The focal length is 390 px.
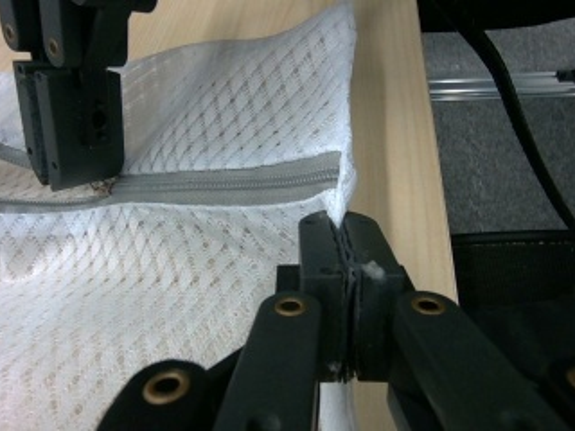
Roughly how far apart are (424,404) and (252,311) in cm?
6.0

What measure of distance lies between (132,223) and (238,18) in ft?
0.475

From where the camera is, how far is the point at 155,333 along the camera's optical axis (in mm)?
129

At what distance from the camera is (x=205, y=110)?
6.80 inches

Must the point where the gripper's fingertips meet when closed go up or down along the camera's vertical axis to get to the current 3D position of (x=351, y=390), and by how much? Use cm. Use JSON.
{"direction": "down", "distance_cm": 3.3}

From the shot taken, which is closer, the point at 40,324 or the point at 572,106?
the point at 40,324

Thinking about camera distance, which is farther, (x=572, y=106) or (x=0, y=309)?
(x=572, y=106)

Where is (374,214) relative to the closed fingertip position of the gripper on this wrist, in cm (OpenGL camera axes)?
(1.8, 0.8, -3.2)

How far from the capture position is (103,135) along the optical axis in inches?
5.84

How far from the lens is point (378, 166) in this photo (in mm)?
158

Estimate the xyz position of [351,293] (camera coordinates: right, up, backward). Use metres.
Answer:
(0.013, -0.016, -0.079)

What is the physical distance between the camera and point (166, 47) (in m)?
0.224

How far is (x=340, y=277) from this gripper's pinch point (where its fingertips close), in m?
0.036

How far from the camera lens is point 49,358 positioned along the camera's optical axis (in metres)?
0.127

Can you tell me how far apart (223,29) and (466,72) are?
1.123 meters

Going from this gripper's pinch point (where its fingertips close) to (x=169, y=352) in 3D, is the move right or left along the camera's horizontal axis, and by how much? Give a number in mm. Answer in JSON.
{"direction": "left", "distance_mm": 46}

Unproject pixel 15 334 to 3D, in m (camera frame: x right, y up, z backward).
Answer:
(-0.092, -0.041, -0.135)

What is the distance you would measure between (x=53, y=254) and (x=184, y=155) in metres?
0.064

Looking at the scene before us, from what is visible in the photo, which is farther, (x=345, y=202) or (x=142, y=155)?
(x=142, y=155)

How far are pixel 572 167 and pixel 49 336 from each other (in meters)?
1.095

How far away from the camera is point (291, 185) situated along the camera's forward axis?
14.9cm

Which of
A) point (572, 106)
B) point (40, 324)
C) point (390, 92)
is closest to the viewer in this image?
point (40, 324)

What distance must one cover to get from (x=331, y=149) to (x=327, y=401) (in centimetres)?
9.5

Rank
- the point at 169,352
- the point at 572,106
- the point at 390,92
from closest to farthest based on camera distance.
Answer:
the point at 169,352, the point at 390,92, the point at 572,106

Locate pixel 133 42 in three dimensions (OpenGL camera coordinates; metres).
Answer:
(-0.090, 0.103, -0.233)

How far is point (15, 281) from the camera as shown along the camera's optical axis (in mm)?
153

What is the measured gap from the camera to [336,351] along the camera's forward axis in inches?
3.17
